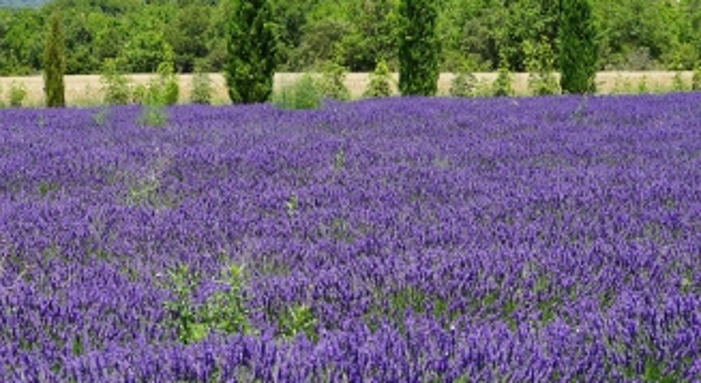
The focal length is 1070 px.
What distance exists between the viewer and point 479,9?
57.1 metres

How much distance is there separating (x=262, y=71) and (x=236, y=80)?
0.50 metres

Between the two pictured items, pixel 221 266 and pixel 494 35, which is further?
pixel 494 35

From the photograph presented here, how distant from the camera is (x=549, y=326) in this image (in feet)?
9.08

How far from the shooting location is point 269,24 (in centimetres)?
1974

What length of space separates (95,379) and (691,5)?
2605 inches

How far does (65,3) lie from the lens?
258 ft

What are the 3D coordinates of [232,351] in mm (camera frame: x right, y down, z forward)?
(-264, 359, 2363)

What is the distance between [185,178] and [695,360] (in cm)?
380

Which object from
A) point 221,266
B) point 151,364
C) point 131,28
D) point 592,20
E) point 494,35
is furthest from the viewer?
point 131,28

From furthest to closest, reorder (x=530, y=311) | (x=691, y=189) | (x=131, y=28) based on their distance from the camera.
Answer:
1. (x=131, y=28)
2. (x=691, y=189)
3. (x=530, y=311)

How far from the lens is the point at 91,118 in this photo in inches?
413

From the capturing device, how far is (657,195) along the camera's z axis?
5.30m

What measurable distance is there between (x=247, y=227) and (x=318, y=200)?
857 millimetres

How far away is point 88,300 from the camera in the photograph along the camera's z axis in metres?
3.00

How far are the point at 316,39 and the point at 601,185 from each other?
164 ft

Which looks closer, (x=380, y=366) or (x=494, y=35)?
(x=380, y=366)

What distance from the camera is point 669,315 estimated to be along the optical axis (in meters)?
2.88

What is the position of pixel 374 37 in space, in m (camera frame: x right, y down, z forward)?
(1.11, -7.50, 52.58)

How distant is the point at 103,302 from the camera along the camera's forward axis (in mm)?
2987

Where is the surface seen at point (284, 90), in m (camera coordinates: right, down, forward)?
(-0.82, -1.24, 13.19)

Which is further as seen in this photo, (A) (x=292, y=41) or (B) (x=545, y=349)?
(A) (x=292, y=41)

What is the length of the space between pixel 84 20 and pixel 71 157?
2303 inches
